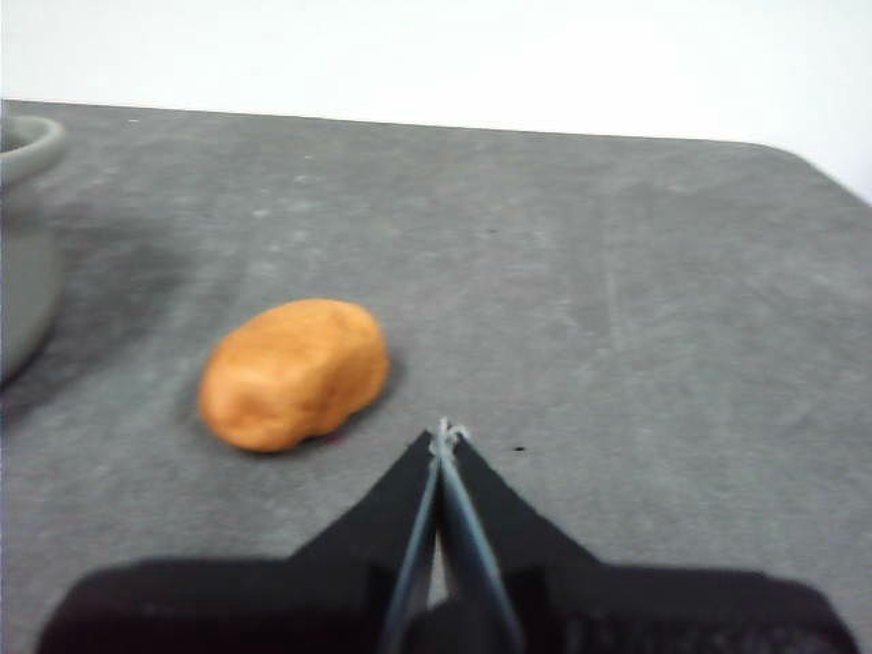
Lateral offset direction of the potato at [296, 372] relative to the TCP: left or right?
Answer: Left.
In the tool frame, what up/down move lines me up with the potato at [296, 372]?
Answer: 39 mm down.
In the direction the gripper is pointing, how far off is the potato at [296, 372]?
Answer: 117 mm.
